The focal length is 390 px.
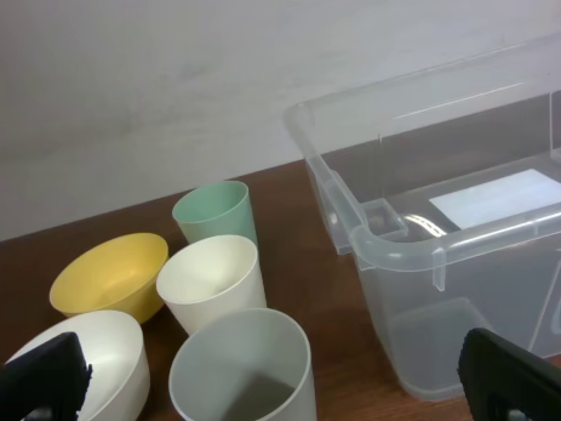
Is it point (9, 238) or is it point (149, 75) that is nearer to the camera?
point (149, 75)

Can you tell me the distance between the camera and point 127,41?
1.716 ft

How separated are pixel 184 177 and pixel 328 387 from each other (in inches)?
16.72

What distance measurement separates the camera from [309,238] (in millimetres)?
437

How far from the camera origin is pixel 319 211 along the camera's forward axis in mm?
481

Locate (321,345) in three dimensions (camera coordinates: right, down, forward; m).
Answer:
(0.032, 0.106, 0.309)

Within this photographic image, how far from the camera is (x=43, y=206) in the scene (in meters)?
0.610

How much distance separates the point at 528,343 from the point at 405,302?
0.349 ft

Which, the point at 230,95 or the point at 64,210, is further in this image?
the point at 64,210

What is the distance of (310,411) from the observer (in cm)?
20.1

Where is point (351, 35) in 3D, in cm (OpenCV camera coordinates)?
(10.0, -24.4, 55.1)

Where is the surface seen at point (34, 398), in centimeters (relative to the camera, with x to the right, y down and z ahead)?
(-4.8, 3.6, 7.5)

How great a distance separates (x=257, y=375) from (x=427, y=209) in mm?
265

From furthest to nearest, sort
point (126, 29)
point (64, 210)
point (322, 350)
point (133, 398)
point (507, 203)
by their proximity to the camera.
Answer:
point (64, 210), point (126, 29), point (507, 203), point (322, 350), point (133, 398)

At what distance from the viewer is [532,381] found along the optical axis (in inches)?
2.77

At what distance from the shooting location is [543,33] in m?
0.578

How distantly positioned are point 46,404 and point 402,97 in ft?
1.319

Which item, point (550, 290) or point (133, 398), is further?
point (133, 398)

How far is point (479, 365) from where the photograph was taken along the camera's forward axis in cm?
8.8

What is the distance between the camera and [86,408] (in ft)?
0.998

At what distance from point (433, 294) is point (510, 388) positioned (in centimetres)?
11.7

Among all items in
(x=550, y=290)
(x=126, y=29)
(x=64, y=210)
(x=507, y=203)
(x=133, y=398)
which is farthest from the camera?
(x=64, y=210)

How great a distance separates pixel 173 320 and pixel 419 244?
0.270 m
